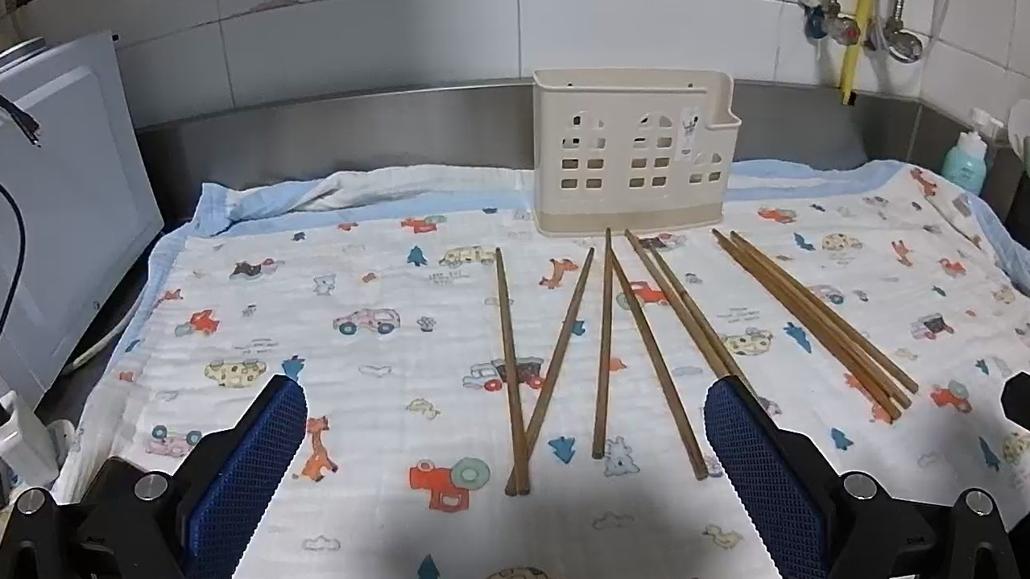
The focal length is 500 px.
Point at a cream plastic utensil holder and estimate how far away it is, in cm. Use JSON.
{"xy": [631, 151], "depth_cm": 41.9}
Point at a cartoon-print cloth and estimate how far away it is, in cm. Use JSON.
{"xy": [340, 349], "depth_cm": 34.1}
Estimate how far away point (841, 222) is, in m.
0.471
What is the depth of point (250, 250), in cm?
45.0
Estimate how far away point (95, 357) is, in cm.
32.0
